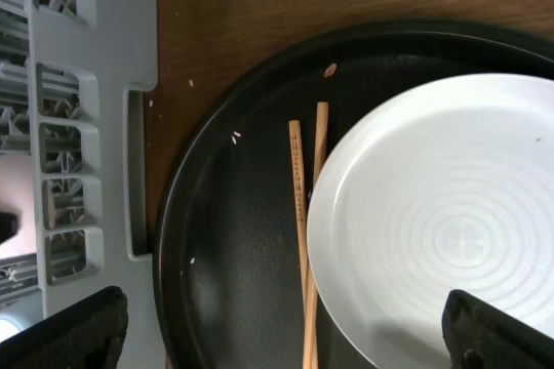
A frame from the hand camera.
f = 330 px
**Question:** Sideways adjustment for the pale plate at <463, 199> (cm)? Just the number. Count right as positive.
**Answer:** 10.6

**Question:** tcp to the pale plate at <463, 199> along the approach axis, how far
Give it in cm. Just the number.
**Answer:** 10.4

